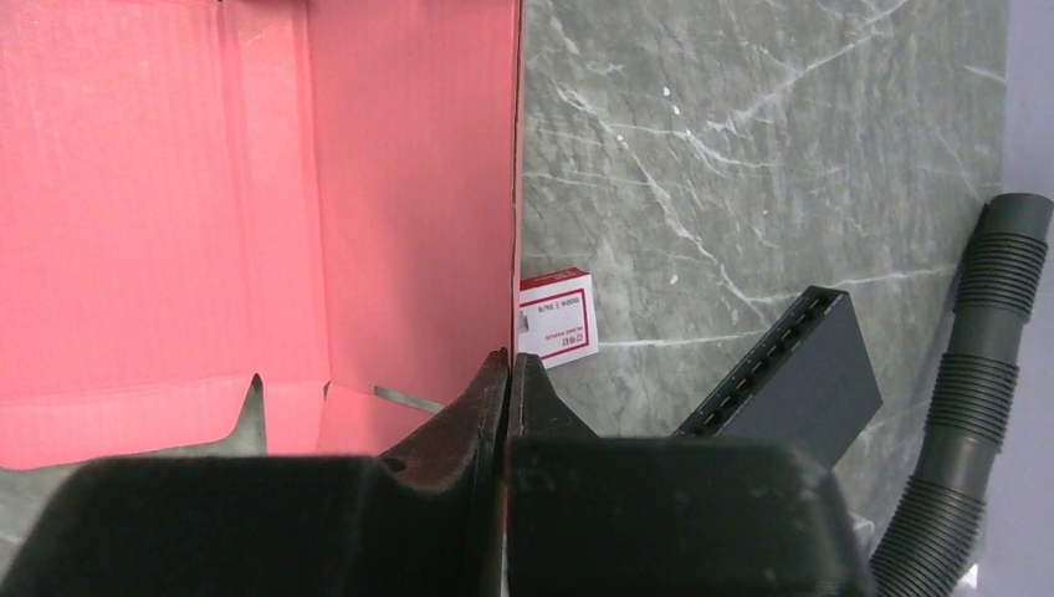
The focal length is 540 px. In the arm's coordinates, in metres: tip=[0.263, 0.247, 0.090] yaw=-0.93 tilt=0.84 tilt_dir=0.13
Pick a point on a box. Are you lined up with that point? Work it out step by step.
Box: pixel (558, 311)
Spot straight below the gripper: (428, 313)
Error right in the image ≈ 0.054 m
Error up in the image ≈ -0.001 m
Image right, in the arm's axes = (cos(yaw), sin(yaw)) = (cos(-0.93), sin(-0.93)) = (0.598, -0.802)
Image up, in the arm's axes = (-sin(yaw), cos(yaw)) = (0.802, 0.598)
Move = error right · image right + error up · image up = 0.054 · (0.598, -0.802) + (-0.001) · (0.802, 0.598) = (0.031, -0.044) m
Goal = tip + move = (0.263, 0.247) + (0.031, -0.044) = (0.294, 0.203) m
Length of the move = √(0.031² + (-0.044)²) = 0.054 m
Lined up (within 0.02 m)? 0.054 ≥ 0.02, so no
